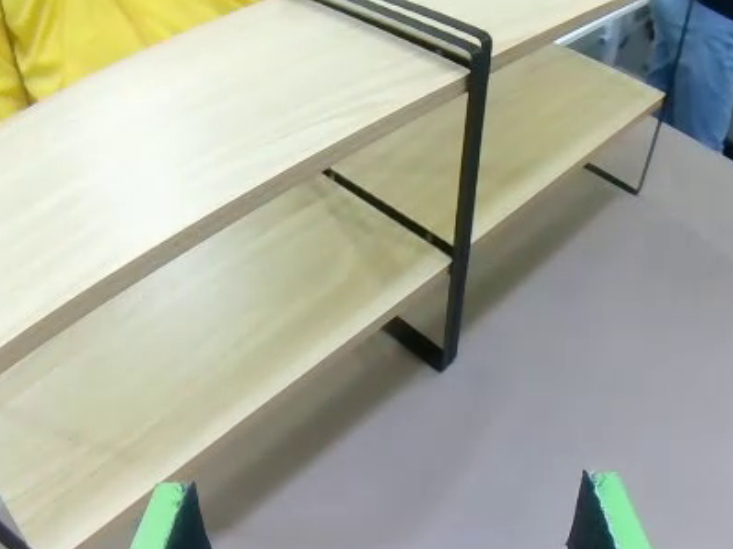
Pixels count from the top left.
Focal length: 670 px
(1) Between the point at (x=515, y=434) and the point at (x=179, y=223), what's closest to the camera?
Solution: point at (x=179, y=223)
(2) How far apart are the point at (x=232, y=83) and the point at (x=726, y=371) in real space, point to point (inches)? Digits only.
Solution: 26.2
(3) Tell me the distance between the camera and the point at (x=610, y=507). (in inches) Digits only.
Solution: 4.6
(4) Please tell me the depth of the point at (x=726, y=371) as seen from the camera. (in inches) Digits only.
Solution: 29.4
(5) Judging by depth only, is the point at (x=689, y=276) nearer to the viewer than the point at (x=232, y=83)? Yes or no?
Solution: no
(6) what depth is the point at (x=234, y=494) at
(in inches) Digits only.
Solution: 23.9
